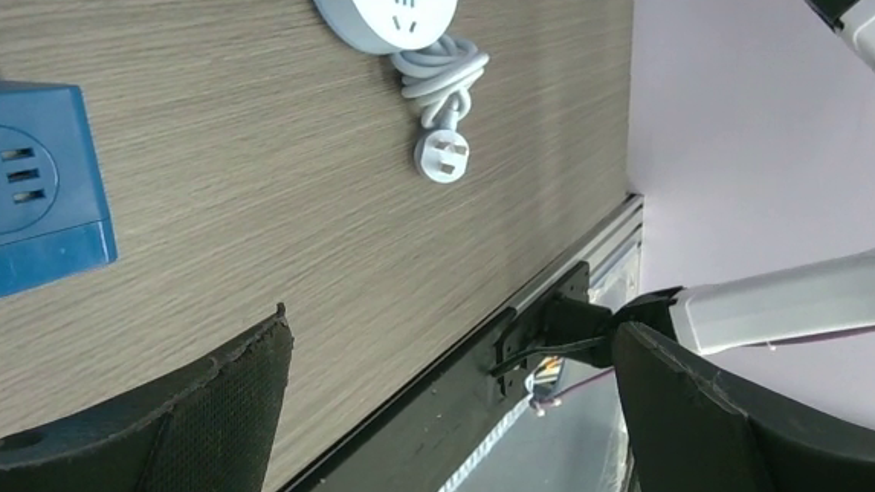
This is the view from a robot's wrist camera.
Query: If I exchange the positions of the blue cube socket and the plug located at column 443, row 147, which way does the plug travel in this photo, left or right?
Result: Left.
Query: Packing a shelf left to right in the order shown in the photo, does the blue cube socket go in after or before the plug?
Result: Before.
